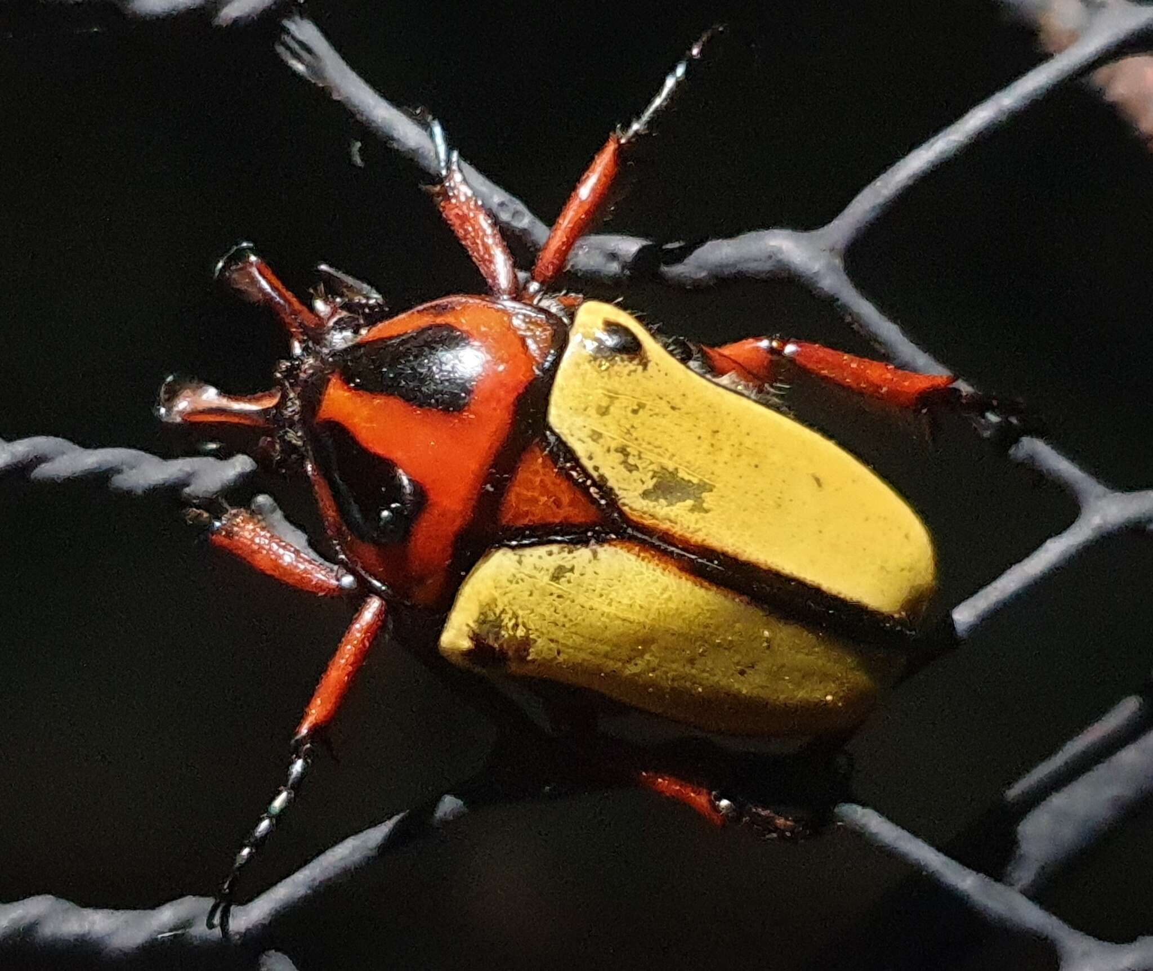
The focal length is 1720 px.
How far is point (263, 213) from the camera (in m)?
0.064
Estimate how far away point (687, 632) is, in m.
0.052
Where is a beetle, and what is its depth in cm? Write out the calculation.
Position in the image: (579, 509)
Edge pixels: (164, 384), (918, 661)
Size in pixels = sqrt((918 - 164)^2 + (661 - 384)^2) = 803 px
Physical size ≈ 2.5 cm
Distance = focal length * physical size / size in pixels = 1720 * 2.5 / 803 = 5.4 cm
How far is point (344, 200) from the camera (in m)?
0.064
